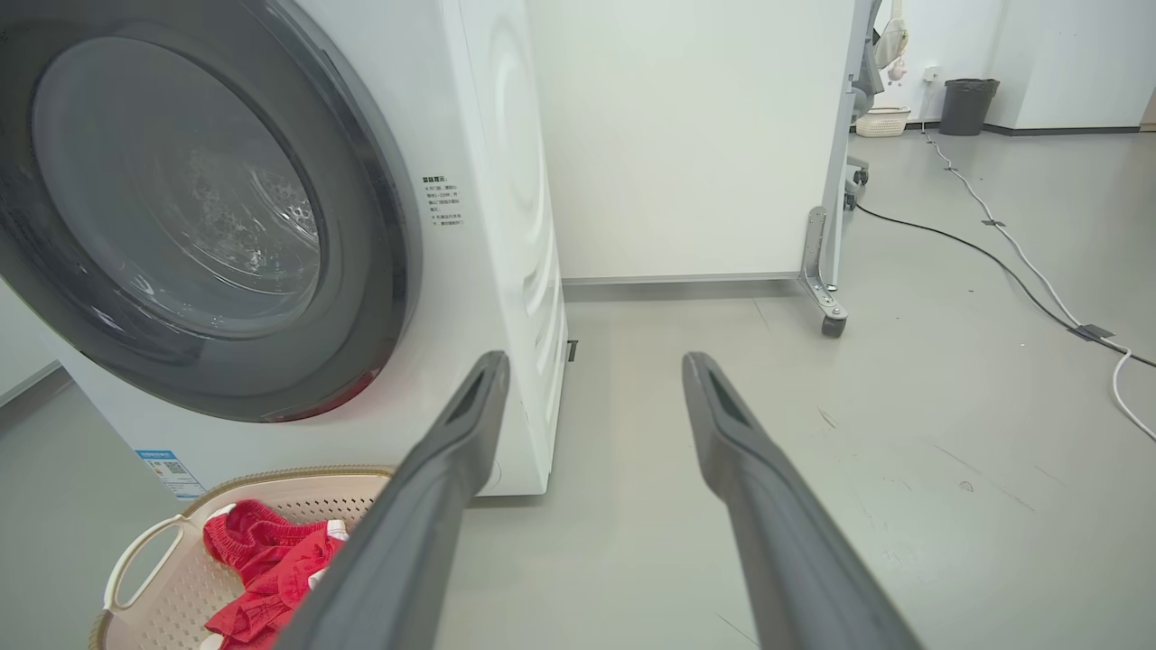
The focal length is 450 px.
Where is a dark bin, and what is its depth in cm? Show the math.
Pixel: (969, 91)
Edge pixels: (944, 103), (987, 109)
Apparent size = √((987 − 944)² + (109 − 103)²) = 43 px
Real size ≈ 21.3 cm
Distance = focal length × real size ÷ apparent size = 450 × 21.3 ÷ 43 = 222.9 cm
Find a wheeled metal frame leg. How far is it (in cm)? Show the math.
Pixel: (816, 219)
Edge pixels: (808, 222), (830, 335)
Apparent size = √((830 − 808)² + (335 − 222)²) = 115 px
Real size ≈ 24.9 cm
Distance = focal length × real size ÷ apparent size = 450 × 24.9 ÷ 115 = 97.4 cm
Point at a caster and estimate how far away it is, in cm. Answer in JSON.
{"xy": [833, 326], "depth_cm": 89.8}
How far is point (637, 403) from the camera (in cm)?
79.7
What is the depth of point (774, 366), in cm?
85.4
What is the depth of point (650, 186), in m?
0.944
